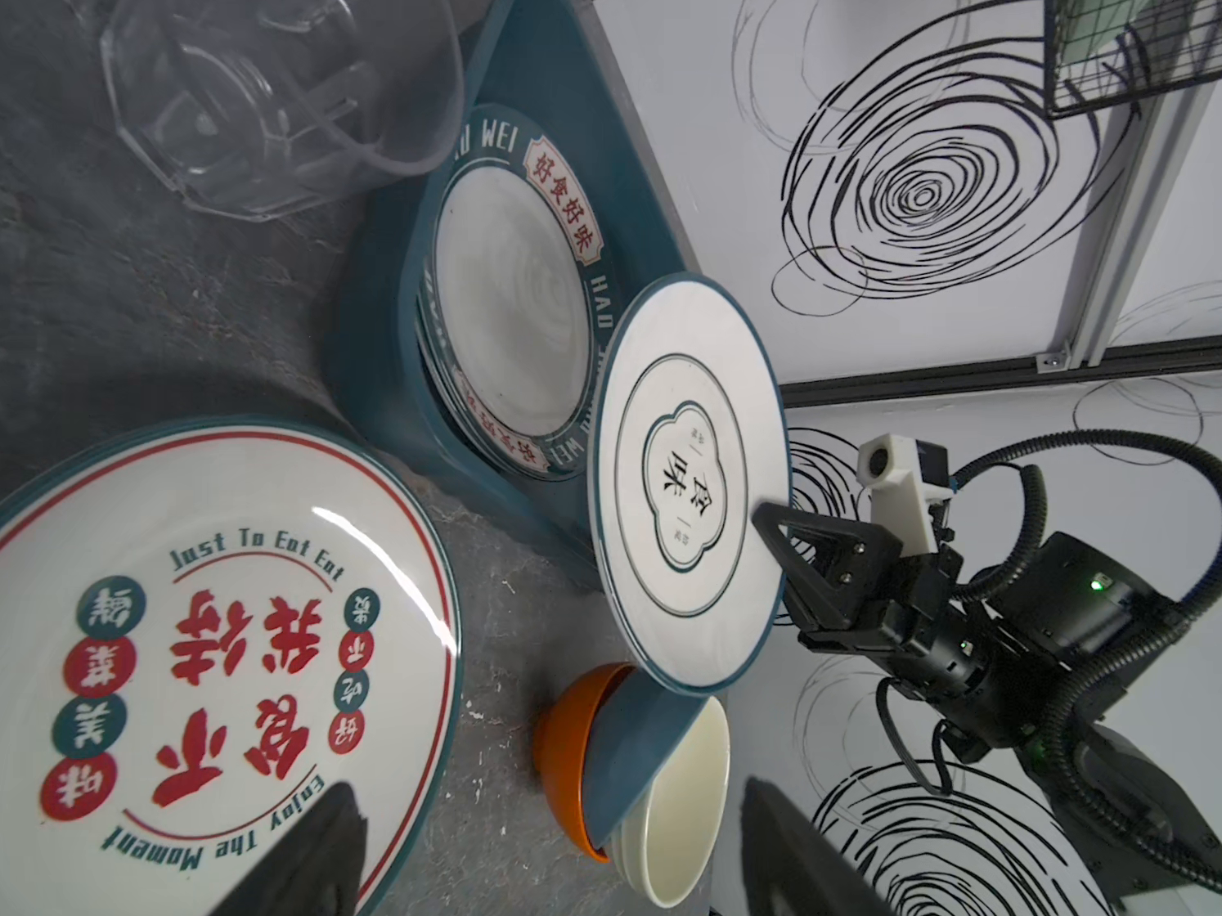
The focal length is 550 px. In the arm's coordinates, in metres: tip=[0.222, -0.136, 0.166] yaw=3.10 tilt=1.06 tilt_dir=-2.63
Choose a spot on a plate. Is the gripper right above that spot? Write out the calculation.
Plate: at (174, 648)
Going straight down, the gripper lands at: (140, 662)
Gap right in the image ~ 0.010 m
Gap up in the image ~ 0.001 m
Image right, in the arm's axes = (cos(yaw), sin(yaw)) = (cos(3.10), sin(3.10)) = (-0.999, 0.042)
Image up, in the arm's axes = (-sin(yaw), cos(yaw)) = (-0.042, -0.999)
Move = gap right * image right + gap up * image up = 0.010 * (-0.999, 0.042) + 0.001 * (-0.042, -0.999) = (-0.010, -0.001) m
Target = tip + move = (0.222, -0.136) + (-0.010, -0.001) = (0.212, -0.137) m
Length of the move = sqrt((-0.010)**2 + (-0.001)**2) = 0.010 m
Lined up (within 0.02 m)? 0.010 < 0.02, so yes
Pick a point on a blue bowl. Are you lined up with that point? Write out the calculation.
Blue bowl: at (644, 720)
Going straight down, the gripper lands at: (140, 662)
Gap right in the image ~ 0.214 m
Gap up in the image ~ -0.069 m
Image right, in the arm's axes = (cos(yaw), sin(yaw)) = (cos(3.10), sin(3.10)) = (-0.999, 0.042)
Image up, in the arm's axes = (-sin(yaw), cos(yaw)) = (-0.042, -0.999)
Move = gap right * image right + gap up * image up = 0.214 * (-0.999, 0.042) + (-0.069) * (-0.042, -0.999) = (-0.211, 0.078) m
Target = tip + move = (0.222, -0.136) + (-0.211, 0.078) = (0.011, -0.058) m
Length of the move = sqrt((-0.211)**2 + 0.078**2) = 0.225 m
Lined up (within 0.02 m)? 0.225 >= 0.02, so no
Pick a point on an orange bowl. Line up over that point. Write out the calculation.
Orange bowl: at (562, 730)
Going straight down, the gripper lands at: (140, 662)
Gap right in the image ~ 0.212 m
Gap up in the image ~ -0.085 m
Image right, in the arm's axes = (cos(yaw), sin(yaw)) = (cos(3.10), sin(3.10)) = (-0.999, 0.042)
Image up, in the arm's axes = (-sin(yaw), cos(yaw)) = (-0.042, -0.999)
Move = gap right * image right + gap up * image up = 0.212 * (-0.999, 0.042) + (-0.085) * (-0.042, -0.999) = (-0.208, 0.094) m
Target = tip + move = (0.222, -0.136) + (-0.208, 0.094) = (0.014, -0.042) m
Length of the move = sqrt((-0.208)**2 + 0.094**2) = 0.228 m
Lined up to begin with (within 0.02 m)? 0.228 >= 0.02, so no
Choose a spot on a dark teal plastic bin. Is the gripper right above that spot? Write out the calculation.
Dark teal plastic bin: at (535, 72)
Going straight down, the gripper lands at: (140, 662)
Gap right in the image ~ 0.173 m
Gap up in the image ~ 0.272 m
Image right, in the arm's axes = (cos(yaw), sin(yaw)) = (cos(3.10), sin(3.10)) = (-0.999, 0.042)
Image up, in the arm's axes = (-sin(yaw), cos(yaw)) = (-0.042, -0.999)
Move = gap right * image right + gap up * image up = 0.173 * (-0.999, 0.042) + 0.272 * (-0.042, -0.999) = (-0.184, -0.264) m
Target = tip + move = (0.222, -0.136) + (-0.184, -0.264) = (0.038, -0.400) m
Length of the move = sqrt((-0.184)**2 + (-0.264)**2) = 0.322 m
Lined up (within 0.02 m)? 0.322 >= 0.02, so no
